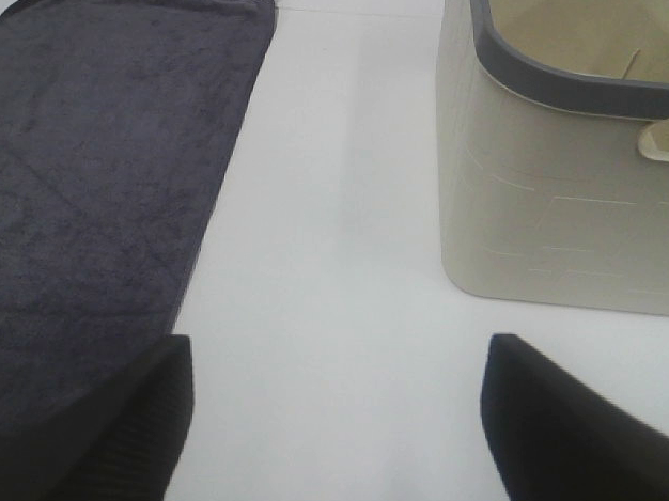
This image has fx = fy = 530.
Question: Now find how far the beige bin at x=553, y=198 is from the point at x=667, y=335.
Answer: approximately 172 millimeters

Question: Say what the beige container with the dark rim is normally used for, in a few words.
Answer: Holding or storing things.

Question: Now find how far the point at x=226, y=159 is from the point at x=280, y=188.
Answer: approximately 64 millimeters

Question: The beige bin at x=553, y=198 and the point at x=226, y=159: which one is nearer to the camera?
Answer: the beige bin at x=553, y=198

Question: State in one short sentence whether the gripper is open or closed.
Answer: The gripper is open.

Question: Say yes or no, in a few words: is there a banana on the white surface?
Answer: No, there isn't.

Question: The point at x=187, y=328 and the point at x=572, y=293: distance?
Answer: approximately 281 millimeters

